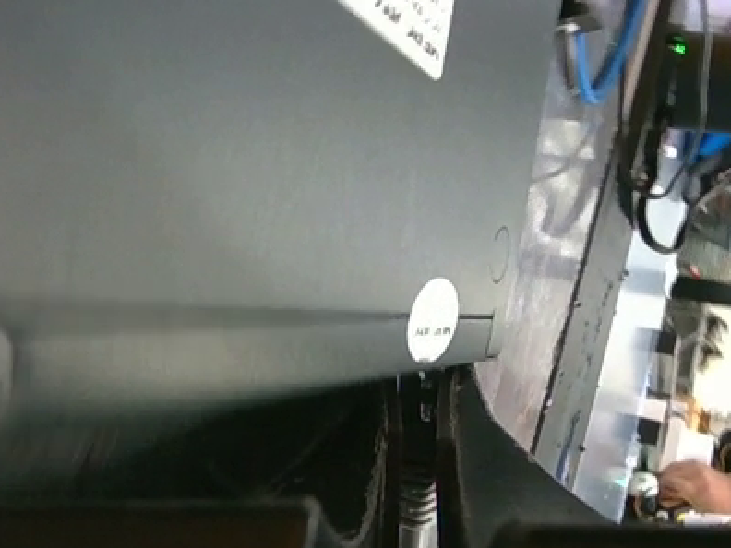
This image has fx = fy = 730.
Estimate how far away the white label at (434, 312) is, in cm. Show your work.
Real span ≈ 1.3 cm
Edges: (423, 361), (443, 279)
Apparent span = √((443 − 423)² + (361 − 279)²) = 84 px
Depth = focal length × real span / apparent span = 730 × 1.3 / 84 = 11.3 cm
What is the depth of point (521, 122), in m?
0.130
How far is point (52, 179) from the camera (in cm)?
4.9
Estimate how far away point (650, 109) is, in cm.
42.4
